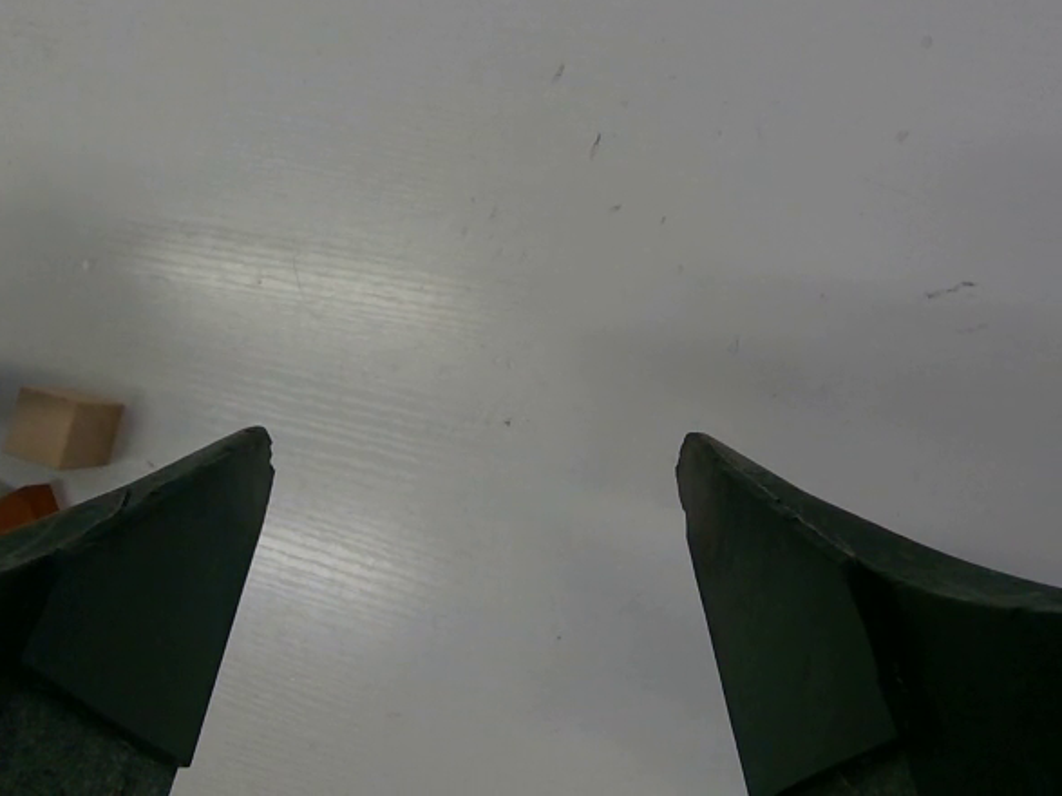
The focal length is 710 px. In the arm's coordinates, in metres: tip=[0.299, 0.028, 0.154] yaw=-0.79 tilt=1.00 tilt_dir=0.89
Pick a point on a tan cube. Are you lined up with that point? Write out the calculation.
Tan cube: pixel (64, 426)
Where the gripper would land if it went straight down: (547, 441)
Offset right in the image ≈ -0.199 m
Offset up in the image ≈ 0.005 m
Image right, in the arm's axes = (cos(yaw), sin(yaw)) = (cos(-0.79), sin(-0.79)) = (0.704, -0.710)
Image up, in the arm's axes = (-sin(yaw), cos(yaw)) = (0.710, 0.704)
Move = offset right × image right + offset up × image up = -0.199 × (0.704, -0.710) + 0.005 × (0.710, 0.704) = (-0.137, 0.145) m
Goal = tip + move = (0.299, 0.028) + (-0.137, 0.145) = (0.162, 0.173) m
Distance to move = √((-0.137)² + 0.145²) = 0.199 m
Lined up (within 0.02 m)? 0.199 ≥ 0.02, so no
